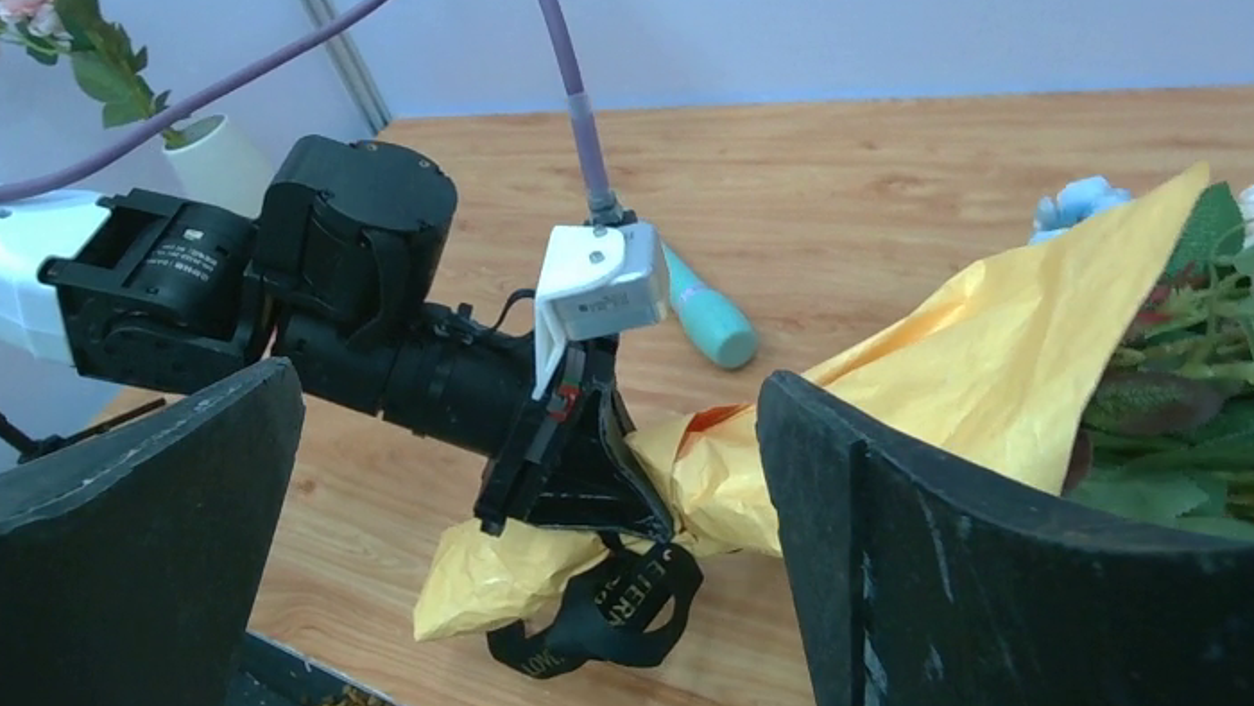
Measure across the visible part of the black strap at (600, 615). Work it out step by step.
True span ≈ 5.4 cm
Endpoints: (570, 580), (644, 667)
Span in pixels = √((644 − 570)² + (667 − 580)²) = 114 px
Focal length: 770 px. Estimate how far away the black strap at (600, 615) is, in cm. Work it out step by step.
Distance = focal length × true span / span in pixels = 770 × 5.4 / 114 = 36.5 cm
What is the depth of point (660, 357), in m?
0.632
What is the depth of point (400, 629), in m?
0.519
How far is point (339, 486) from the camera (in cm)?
63.5
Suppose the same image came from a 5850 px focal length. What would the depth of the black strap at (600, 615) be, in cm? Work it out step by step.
Distance = focal length × true span / span in pixels = 5850 × 5.4 / 114 = 277.1 cm
